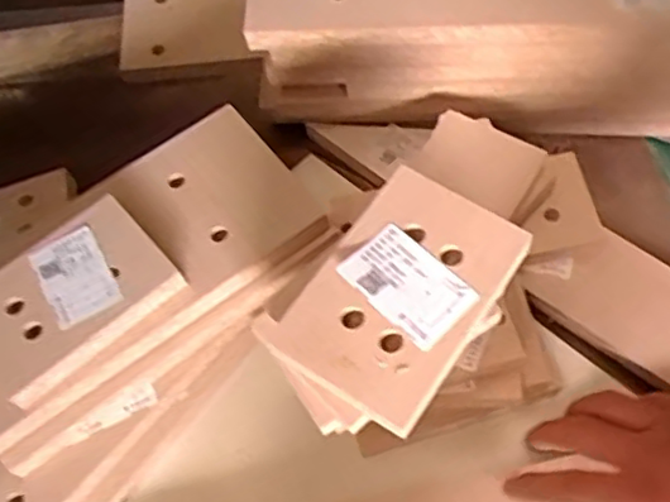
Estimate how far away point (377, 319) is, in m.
0.359
